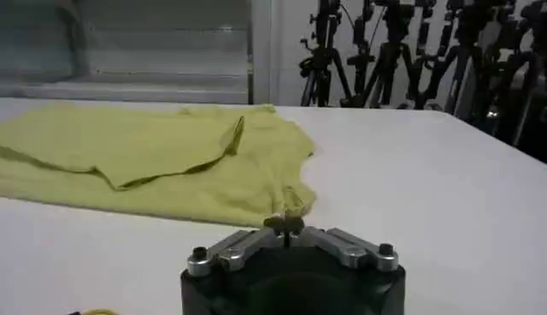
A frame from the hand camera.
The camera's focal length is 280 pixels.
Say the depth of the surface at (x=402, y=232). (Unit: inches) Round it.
Maybe 9 in.
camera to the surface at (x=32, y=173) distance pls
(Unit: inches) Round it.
Looks like 12 in.
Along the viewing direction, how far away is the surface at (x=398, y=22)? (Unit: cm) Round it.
Maybe 102 cm.
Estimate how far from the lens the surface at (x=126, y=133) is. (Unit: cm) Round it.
The surface at (x=126, y=133) sits about 42 cm away.
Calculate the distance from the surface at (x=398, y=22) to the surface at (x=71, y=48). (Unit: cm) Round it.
About 145 cm apart.
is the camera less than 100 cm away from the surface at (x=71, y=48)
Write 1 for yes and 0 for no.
0
